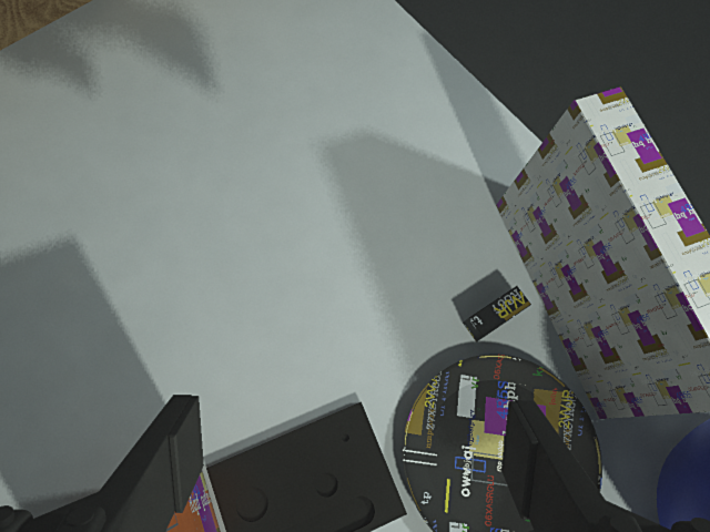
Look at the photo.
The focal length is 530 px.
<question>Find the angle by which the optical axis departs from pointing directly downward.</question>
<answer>18 degrees.</answer>
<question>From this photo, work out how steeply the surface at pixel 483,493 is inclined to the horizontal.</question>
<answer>0 degrees.</answer>
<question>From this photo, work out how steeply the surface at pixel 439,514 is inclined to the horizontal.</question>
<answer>24 degrees.</answer>
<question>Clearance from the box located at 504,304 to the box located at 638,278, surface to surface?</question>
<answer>2.1 cm.</answer>
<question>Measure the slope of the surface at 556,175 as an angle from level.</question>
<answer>90 degrees.</answer>
